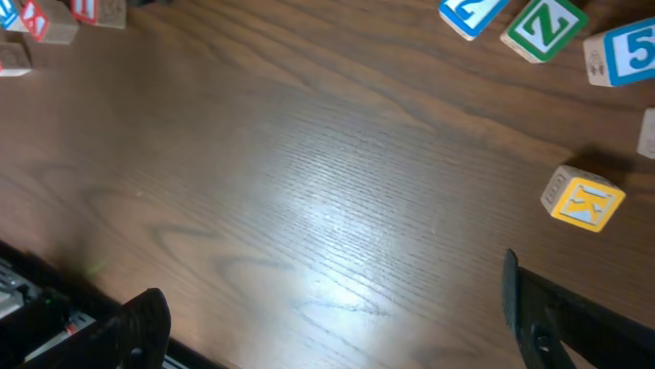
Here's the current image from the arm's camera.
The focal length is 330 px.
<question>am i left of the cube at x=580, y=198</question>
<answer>Yes</answer>
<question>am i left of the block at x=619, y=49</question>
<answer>Yes</answer>
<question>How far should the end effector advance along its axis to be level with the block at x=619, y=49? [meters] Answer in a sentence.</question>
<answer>Depth-wise, along the approach, the block at x=619, y=49 lies in front of the fingers by 0.124 m.</answer>
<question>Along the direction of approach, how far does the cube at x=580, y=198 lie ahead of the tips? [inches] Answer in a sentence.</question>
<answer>In the pointing direction, the distance still to close between the jaws and the cube at x=580, y=198 is 4.6 in.</answer>
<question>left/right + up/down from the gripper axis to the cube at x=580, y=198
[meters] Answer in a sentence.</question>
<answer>The alignment correction needed for the cube at x=580, y=198 in the gripper's frame is 0.163 m to the right and 0.025 m down.</answer>
